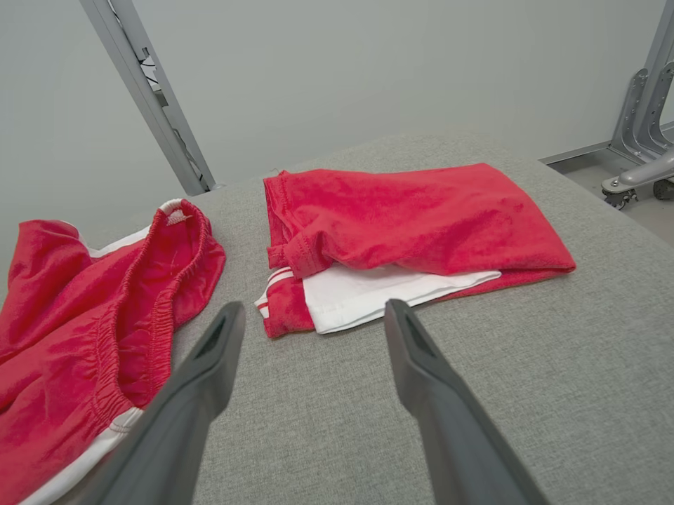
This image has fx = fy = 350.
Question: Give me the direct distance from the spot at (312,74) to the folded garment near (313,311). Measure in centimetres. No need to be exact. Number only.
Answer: 57

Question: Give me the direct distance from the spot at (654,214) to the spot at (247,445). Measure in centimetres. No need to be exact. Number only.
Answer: 97

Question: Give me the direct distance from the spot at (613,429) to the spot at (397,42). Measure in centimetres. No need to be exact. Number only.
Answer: 68

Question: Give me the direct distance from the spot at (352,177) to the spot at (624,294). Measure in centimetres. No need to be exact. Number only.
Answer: 20

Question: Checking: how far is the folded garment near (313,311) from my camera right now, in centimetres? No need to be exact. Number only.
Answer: 22

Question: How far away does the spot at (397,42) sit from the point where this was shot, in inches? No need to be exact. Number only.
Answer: 26

